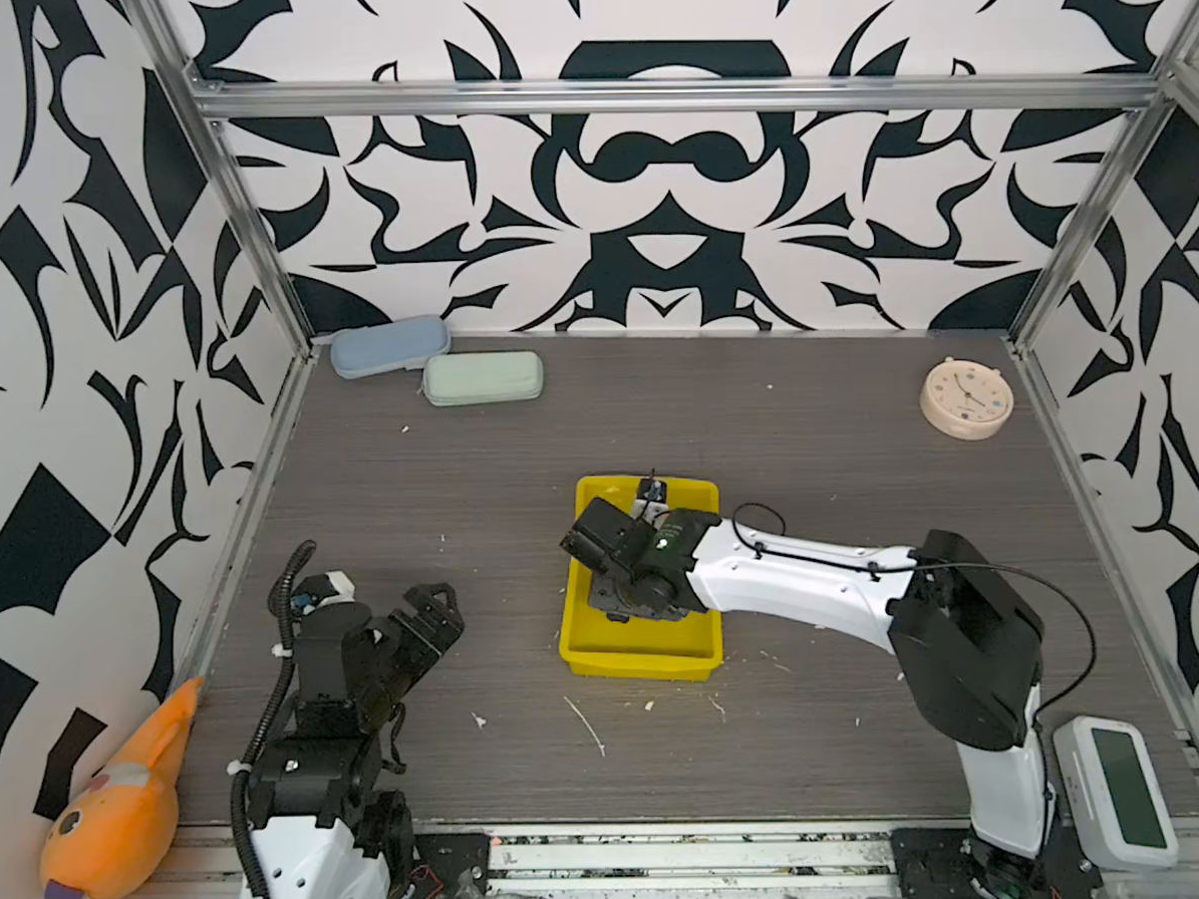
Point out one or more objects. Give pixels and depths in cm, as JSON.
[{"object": "pink round clock", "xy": [962, 399], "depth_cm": 112.1}, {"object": "aluminium base rail", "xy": [539, 873], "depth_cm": 76.5}, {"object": "orange plush fish toy", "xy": [103, 844], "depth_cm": 69.6}, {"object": "green glasses case", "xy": [463, 377], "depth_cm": 114.3}, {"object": "blue glasses case", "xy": [373, 348], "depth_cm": 119.0}]
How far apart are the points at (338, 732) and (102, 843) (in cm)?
29.3
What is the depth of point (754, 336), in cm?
127.7
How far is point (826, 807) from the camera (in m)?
0.802
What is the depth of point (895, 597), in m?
0.512
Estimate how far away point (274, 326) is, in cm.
122.2
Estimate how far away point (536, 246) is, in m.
1.158
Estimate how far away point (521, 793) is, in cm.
81.0
